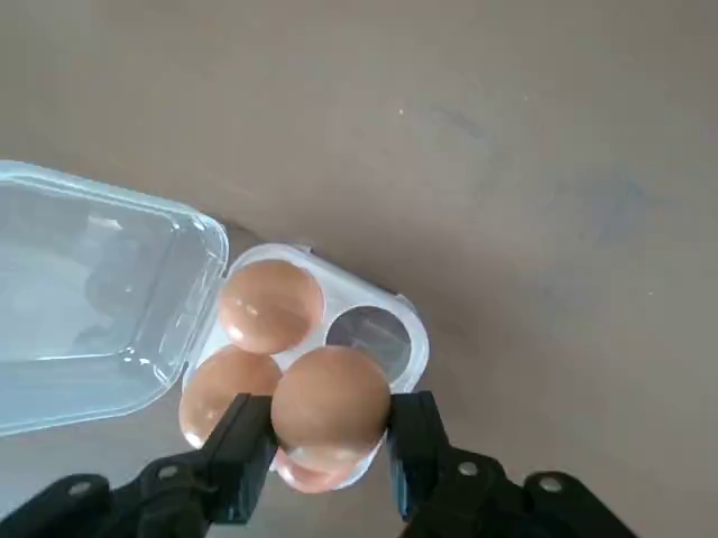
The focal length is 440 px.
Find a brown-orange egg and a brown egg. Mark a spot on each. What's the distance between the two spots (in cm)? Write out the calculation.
Brown-orange egg: pixel (330, 402), depth ≈ 12.3 cm
Brown egg: pixel (270, 299), depth ≈ 18.3 cm
Offset in the image plane ≈ 3.9 cm
Depth offset = 18.3 − 12.3 = 6.0 cm
Distance = √(offset in the image plane² + depth offset²) = √(3.9² + 6.0²) = 7.2 cm
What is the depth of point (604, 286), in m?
0.221
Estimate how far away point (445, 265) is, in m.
0.227
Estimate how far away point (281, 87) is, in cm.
22.3
